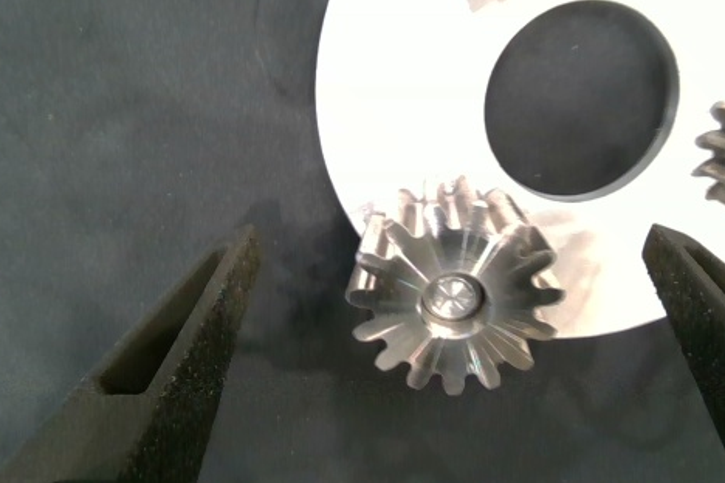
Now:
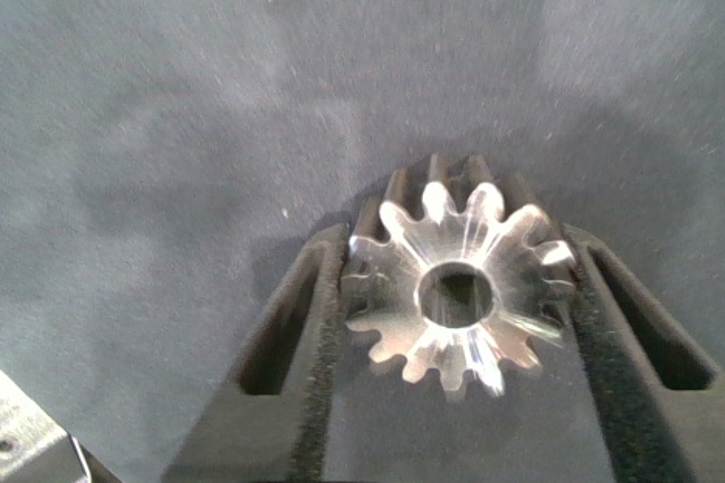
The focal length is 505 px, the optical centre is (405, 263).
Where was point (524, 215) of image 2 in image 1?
moved
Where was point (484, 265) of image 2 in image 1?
moved
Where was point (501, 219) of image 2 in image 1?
moved
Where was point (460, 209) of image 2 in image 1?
moved
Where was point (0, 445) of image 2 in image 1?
out of view
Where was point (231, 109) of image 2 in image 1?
[252, 464]
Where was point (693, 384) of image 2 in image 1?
on the gripper
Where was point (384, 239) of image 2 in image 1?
moved
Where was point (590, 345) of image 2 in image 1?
on the gripper
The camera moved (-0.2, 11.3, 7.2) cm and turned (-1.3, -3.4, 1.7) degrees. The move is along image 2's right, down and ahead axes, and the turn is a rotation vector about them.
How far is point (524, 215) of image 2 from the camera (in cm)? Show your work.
In image 1: it moved, so can't triangulate
Estimated depth: about 9.8 cm
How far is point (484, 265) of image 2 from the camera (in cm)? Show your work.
In image 1: it moved, so can't triangulate
Estimated depth: about 10.0 cm
